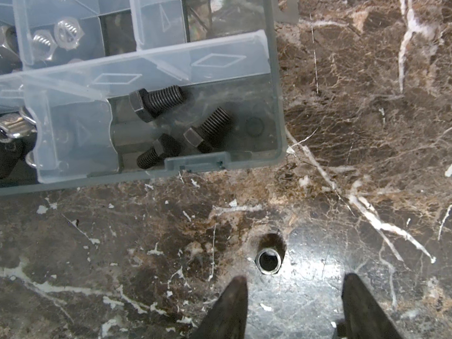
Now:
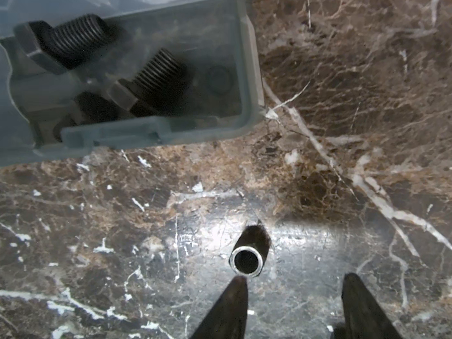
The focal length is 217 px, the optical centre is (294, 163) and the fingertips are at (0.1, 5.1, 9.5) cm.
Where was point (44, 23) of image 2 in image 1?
[144, 90]
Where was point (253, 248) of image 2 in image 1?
[274, 250]
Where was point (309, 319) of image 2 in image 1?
[316, 316]
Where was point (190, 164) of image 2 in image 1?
[229, 186]
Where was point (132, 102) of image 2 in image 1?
[199, 141]
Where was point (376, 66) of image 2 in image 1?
[363, 118]
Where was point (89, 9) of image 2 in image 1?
[174, 82]
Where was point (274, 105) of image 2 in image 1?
[292, 144]
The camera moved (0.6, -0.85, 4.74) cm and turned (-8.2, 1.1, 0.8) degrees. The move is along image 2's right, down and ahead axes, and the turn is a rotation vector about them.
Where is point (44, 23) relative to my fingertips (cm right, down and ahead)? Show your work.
Match in image 1: (144, 90)
Lens distortion: small
Without the rotation = (144, 90) rotated by (8.2, -1.1, -0.8) degrees = (127, 54)
Disparity in x = 127 − 44 = 83 px
Pixels from centre = 127 − 294 = -167 px
Depth = (focal length × move right − pixels from centre × move ahead) ÷ disparity = (217 × 0.6 − (-167) × 4.74) ÷ 83 = (130.2 − (-791.58)) ÷ 83 = 921.78 ÷ 83 = 11.1 cm
Right of the camera ≈ -12.9 cm
Down from the camera ≈ -6.7 cm
From the fingertips = (right, down, depth) − fingertips = (-12.9, -6.7, 11.1) − (0.1, 5.1, 9.5) = (-13.0, -11.8, 1.6) cm
Between the fingers? no
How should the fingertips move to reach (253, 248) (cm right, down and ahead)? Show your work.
Match in image 1: (274, 250)
Lens distortion: small
Without the rotation = (274, 250) rotated by (8.2, -1.1, -0.8) degrees = (272, 216)
Disparity in y = 216 − 248 = -32 px
Pixels from centre = 216 − 163 = 53 px
Depth = (focal length × move down − pixels from centre × move ahead) ÷ disparity = (217 × (-0.85) − 53 × 4.74) ÷ (-32) = (-184.45 − 251.22) ÷ (-32) = -435.67 ÷ (-32) = 13.6 cm
Right of the camera ≈ -2.6 cm
Down from the camera ≈ 5.0 cm
From the fingertips = (right, down, depth) − fingertips = (-2.6, 5.0, 13.6) − (0.1, 5.1, 9.5) = (-2.7, -0.1, 4.1) cm
Between the fingers? no
